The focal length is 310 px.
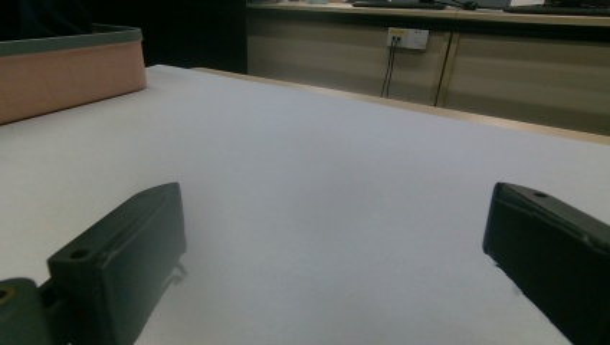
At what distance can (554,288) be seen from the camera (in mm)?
73

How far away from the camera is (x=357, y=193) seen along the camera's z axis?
0.261 meters

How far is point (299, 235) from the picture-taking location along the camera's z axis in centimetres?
21.5

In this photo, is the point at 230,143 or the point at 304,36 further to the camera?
the point at 304,36

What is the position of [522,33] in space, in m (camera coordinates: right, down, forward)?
(0.865, -0.547, 1.228)

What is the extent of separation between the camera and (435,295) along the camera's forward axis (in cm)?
17.3

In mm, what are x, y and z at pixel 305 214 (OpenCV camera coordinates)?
(1, 32, 234)

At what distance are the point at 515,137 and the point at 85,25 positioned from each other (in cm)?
61.5

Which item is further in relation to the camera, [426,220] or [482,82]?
[482,82]

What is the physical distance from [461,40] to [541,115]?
1.528ft

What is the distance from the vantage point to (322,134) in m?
0.367

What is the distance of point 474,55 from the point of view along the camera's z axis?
52.20 inches

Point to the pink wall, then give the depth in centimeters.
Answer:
(68,79), 40.9 centimeters

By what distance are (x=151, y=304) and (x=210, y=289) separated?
0.108 metres

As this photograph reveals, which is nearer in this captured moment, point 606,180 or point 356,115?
point 606,180

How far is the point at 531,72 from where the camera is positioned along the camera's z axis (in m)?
1.267

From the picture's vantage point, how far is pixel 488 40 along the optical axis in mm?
1285

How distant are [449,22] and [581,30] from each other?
45.8 cm
